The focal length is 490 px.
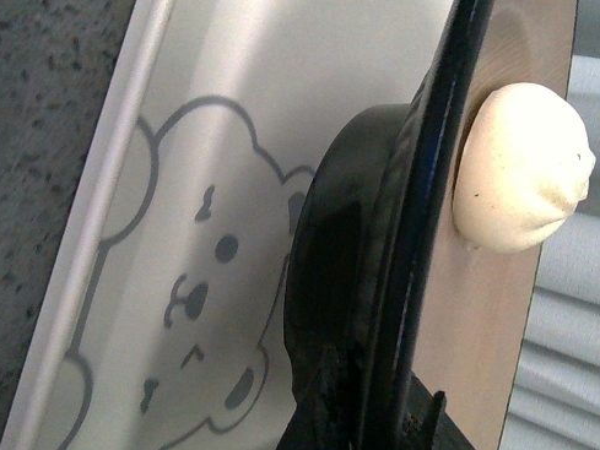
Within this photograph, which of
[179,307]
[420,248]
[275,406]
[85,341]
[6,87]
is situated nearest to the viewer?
[420,248]

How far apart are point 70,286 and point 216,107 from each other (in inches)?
2.30

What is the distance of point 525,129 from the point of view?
0.458ft

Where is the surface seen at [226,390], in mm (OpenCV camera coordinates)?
(-26, 59, 170)

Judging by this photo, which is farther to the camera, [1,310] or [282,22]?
[282,22]

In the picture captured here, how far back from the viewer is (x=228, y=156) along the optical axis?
137mm

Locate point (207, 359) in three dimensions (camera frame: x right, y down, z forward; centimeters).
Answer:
(-3.0, 4.3, 15.5)

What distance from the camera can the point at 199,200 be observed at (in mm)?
131

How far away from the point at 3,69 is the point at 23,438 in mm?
69

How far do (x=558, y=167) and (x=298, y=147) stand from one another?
8.0 cm

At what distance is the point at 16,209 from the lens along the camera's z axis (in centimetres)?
9.4

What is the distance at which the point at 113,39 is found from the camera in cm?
10.3

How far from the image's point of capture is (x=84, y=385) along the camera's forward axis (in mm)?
111

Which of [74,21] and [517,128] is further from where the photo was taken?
[517,128]

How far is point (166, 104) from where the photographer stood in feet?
0.367

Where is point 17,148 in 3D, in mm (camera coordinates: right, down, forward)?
(-52, -14, 91)

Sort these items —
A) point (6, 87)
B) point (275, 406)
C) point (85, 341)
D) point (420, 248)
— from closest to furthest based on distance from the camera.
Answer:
point (420, 248) → point (6, 87) → point (85, 341) → point (275, 406)

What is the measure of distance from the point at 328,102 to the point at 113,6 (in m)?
0.087

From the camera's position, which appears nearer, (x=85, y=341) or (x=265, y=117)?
(x=85, y=341)

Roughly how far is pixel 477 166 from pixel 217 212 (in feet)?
0.251

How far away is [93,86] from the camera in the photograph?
0.102 metres

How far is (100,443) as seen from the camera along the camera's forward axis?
121mm

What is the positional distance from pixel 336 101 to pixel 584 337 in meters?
0.247
